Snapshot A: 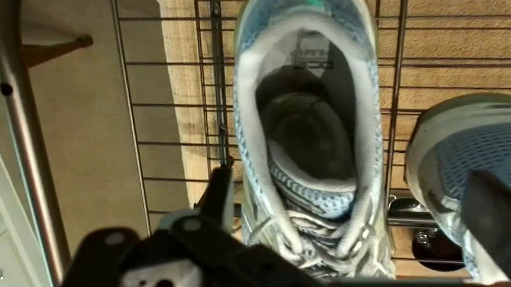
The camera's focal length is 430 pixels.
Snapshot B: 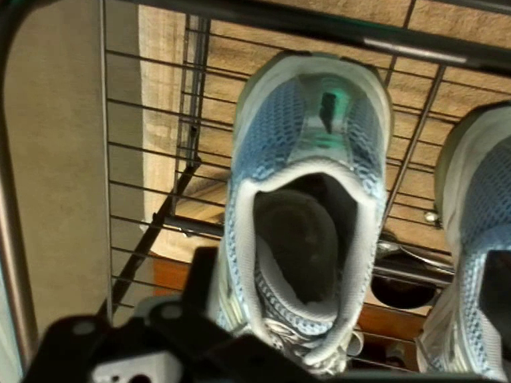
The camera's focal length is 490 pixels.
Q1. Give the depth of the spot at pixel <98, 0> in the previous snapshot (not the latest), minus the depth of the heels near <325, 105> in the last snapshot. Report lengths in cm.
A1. 116.4 centimeters

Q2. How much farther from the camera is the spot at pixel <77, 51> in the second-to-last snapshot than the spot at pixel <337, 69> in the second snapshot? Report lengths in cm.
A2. 123.1 centimeters

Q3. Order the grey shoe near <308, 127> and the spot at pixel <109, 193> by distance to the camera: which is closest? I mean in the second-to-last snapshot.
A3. the grey shoe near <308, 127>

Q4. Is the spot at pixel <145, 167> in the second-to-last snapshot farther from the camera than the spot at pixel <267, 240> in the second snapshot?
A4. yep

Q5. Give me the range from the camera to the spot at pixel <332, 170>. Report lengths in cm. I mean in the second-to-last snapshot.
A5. 24.9 centimeters

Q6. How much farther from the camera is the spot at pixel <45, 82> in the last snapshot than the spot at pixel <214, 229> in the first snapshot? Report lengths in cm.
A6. 142.1 centimeters

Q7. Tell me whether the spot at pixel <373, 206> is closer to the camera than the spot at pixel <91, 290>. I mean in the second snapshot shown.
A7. yep

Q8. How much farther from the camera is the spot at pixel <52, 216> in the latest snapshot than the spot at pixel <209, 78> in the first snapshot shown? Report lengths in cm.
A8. 121.3 centimeters

